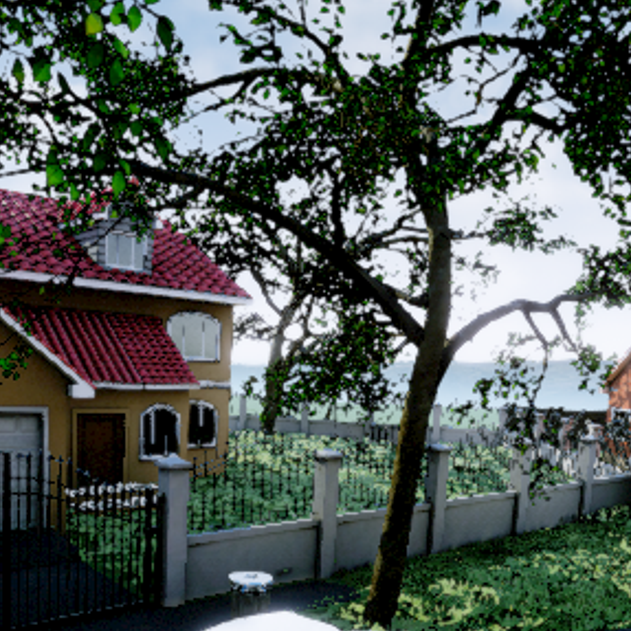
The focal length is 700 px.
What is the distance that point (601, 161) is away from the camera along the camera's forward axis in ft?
39.0

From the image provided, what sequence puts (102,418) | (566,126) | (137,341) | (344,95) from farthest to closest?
1. (137,341)
2. (102,418)
3. (566,126)
4. (344,95)

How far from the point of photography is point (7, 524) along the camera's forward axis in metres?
9.21

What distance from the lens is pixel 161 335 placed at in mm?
22277

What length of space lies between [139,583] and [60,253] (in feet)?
20.2

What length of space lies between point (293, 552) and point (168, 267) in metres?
13.4

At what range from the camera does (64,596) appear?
35.6 ft

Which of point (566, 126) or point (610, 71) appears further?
point (566, 126)

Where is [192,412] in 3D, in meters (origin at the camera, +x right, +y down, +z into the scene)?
(-4.32, 3.42, 23.80)

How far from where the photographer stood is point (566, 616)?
1216 centimetres

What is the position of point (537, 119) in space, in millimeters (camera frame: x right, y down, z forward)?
(3395, -2906, 12508)

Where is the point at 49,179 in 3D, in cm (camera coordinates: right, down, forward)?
(-164, -80, 436)

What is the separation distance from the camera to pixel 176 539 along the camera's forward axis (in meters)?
11.1

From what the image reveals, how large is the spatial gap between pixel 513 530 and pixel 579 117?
10718 mm

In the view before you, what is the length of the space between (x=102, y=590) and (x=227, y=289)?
47.0 feet

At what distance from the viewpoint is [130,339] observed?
21.2m

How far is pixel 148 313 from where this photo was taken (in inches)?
894

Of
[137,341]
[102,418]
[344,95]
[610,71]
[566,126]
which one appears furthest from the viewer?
[137,341]

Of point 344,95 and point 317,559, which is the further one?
point 317,559

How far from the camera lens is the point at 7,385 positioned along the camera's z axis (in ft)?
44.2

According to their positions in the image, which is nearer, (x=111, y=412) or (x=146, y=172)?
(x=146, y=172)

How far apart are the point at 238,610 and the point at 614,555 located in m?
11.5

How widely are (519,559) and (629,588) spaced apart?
88.4 inches
